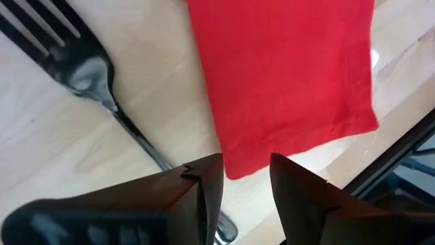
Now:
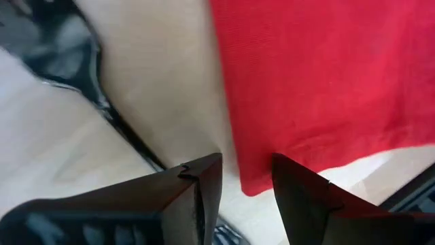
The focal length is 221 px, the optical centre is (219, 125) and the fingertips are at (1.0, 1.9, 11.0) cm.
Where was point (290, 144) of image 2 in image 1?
[261, 137]
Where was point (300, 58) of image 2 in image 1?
[264, 70]
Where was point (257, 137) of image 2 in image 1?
[235, 132]
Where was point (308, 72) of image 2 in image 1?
[271, 80]
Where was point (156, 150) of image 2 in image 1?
[156, 144]
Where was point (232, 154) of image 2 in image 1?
[216, 145]
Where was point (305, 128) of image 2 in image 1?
[272, 123]
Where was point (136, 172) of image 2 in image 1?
[140, 162]
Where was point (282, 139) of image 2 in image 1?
[255, 133]
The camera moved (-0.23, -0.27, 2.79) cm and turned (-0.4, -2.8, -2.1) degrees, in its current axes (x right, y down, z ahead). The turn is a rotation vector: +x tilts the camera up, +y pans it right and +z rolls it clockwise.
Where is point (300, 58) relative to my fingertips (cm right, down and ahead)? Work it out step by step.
Same point in image 1: (264, 70)
Lens distortion: small
Corrected for the turn = (264, 70) rotated by (0.4, 2.8, 2.1) degrees = (278, 70)
Disparity in x = 278 − 300 = -22 px
Pixels from centre = 278 − 219 = 59 px
Depth = (focal length × move right − pixels from centre × move ahead) ÷ disparity = (221 × (-0.23) − 59 × 2.79) ÷ (-22) = (-50.83 − 164.61) ÷ (-22) = -215.44 ÷ (-22) = 9.8 cm
Right of the camera = (x − centre x) × depth ÷ focal length = (300 − 219) × 9.8 ÷ 221 = 3.6 cm
Down from the camera = (y − centre y) × depth ÷ focal length = (58 − 125) × 9.8 ÷ 221 = -3.0 cm
Offset = (right, down, depth) − fingertips = (3.6, -3.0, 9.8) − (1.0, 1.9, 11.0) = (2.6, -4.9, -1.2) cm
Between the fingers? no
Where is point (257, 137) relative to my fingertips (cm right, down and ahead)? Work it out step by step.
Same point in image 1: (235, 132)
Lens distortion: small, but the shift is too small to rely on once the turn is undone
Estimated depth ≈ 11.4 cm
Right of the camera = (x − centre x) × depth ÷ focal length = (257 − 219) × 11.4 ÷ 221 = 2.0 cm
Down from the camera = (y − centre y) × depth ÷ focal length = (137 − 125) × 11.4 ÷ 221 = 0.6 cm
Offset = (right, down, depth) − fingertips = (2.0, 0.6, 11.4) − (1.0, 1.9, 11.0) = (1.0, -1.3, 0.4) cm
Between the fingers? maybe
